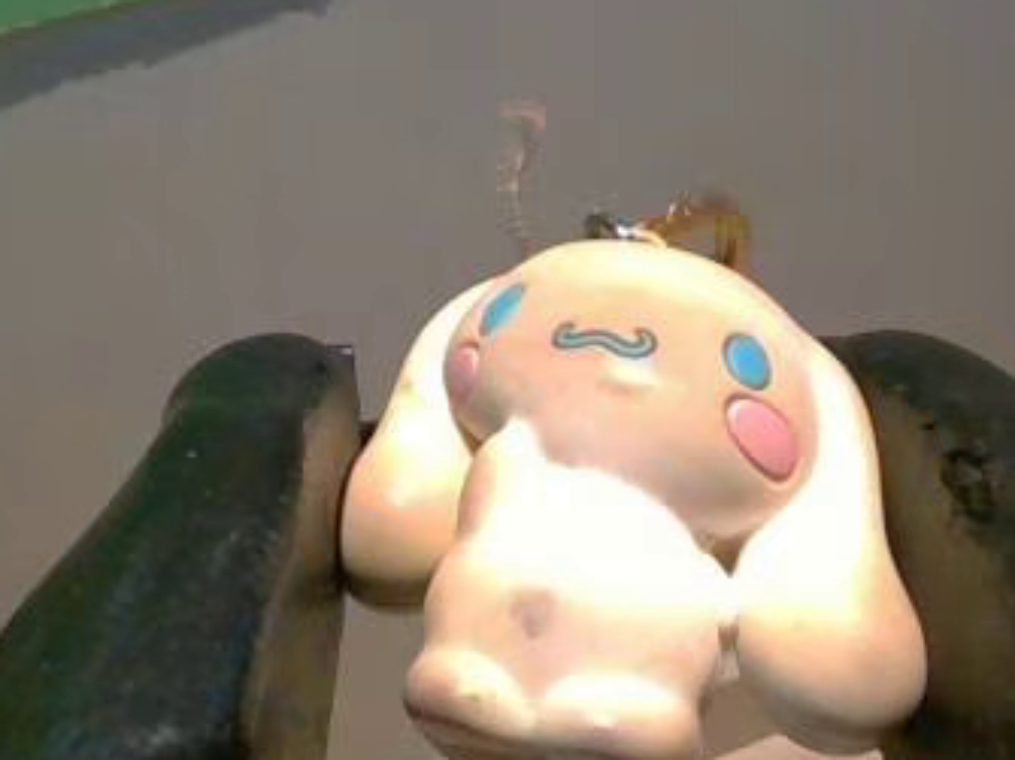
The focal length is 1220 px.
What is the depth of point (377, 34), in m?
0.516
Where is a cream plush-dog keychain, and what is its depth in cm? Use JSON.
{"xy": [604, 519], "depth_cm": 7.6}
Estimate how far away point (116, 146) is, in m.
0.504
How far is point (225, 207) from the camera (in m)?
0.536
